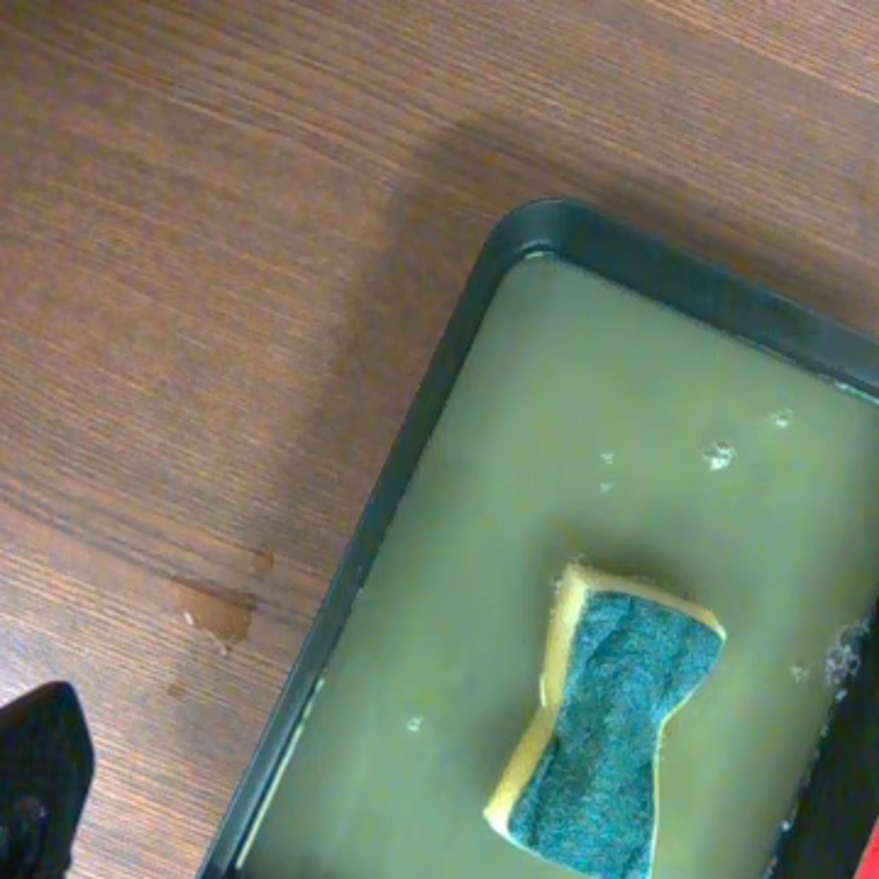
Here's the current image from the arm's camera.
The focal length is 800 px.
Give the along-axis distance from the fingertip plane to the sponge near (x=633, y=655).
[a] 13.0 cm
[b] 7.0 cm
[a] 13.0 cm
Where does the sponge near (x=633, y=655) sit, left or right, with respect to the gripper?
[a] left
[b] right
[b] right
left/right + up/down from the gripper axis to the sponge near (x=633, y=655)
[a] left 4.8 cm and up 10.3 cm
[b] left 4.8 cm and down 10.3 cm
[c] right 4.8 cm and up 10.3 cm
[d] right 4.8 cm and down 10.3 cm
[d] right 4.8 cm and down 10.3 cm
